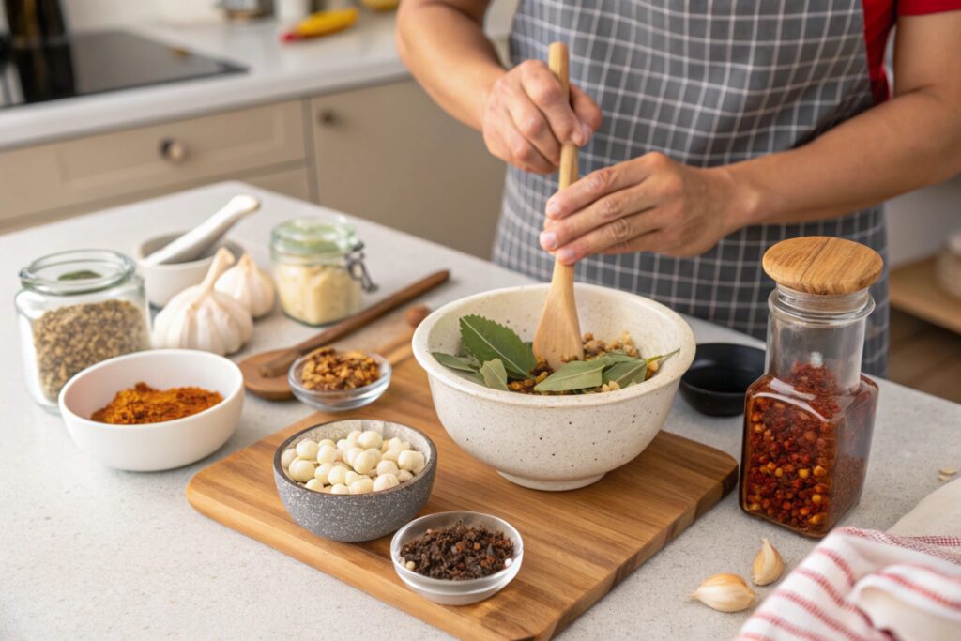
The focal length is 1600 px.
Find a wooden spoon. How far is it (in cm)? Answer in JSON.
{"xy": [562, 279], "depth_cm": 126.3}
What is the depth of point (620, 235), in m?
1.30
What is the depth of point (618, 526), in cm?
114.3
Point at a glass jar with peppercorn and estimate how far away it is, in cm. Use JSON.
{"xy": [812, 387], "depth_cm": 111.0}
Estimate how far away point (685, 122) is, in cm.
156.7
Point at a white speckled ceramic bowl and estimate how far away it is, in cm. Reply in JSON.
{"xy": [556, 419], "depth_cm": 112.4}
